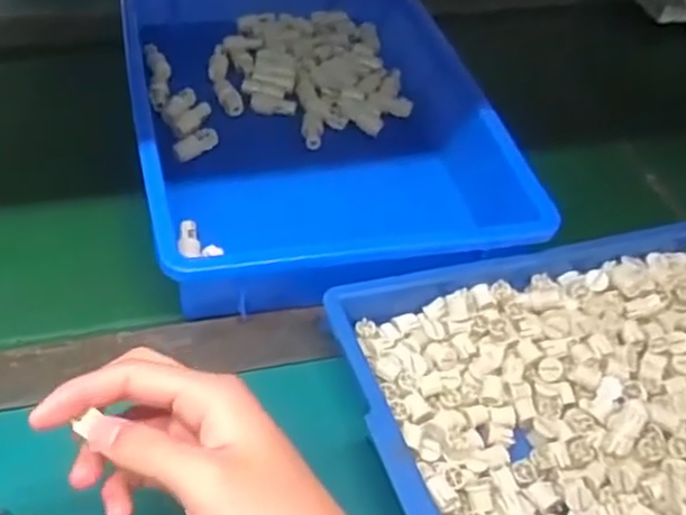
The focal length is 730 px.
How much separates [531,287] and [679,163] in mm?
437

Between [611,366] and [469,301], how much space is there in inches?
4.03

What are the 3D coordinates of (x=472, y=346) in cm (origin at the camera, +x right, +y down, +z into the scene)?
(8.5, 6.3, 52.5)

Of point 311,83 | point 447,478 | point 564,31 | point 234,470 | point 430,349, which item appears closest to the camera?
point 234,470

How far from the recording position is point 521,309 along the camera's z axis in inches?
21.61

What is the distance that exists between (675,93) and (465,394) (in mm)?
579

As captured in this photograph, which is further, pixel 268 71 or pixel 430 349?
pixel 268 71

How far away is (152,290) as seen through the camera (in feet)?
2.18

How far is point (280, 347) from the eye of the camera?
0.54 metres

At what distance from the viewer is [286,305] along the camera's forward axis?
1.833 ft

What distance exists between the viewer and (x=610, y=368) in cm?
53.2

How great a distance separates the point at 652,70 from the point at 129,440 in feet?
2.70

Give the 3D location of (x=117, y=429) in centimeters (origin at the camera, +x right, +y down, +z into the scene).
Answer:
(-10.3, 7.8, 31.2)

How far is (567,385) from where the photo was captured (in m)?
0.53

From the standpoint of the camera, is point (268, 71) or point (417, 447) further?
point (268, 71)

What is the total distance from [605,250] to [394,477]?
0.992 feet

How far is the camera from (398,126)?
2.282ft

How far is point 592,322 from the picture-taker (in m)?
0.54

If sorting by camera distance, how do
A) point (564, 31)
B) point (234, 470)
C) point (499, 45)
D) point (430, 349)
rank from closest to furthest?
point (234, 470)
point (430, 349)
point (564, 31)
point (499, 45)

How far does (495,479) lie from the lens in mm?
469

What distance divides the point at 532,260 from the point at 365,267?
0.12 metres

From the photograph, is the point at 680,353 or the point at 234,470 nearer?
the point at 234,470

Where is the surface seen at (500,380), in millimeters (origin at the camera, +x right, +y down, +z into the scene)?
(102, 85, 513)
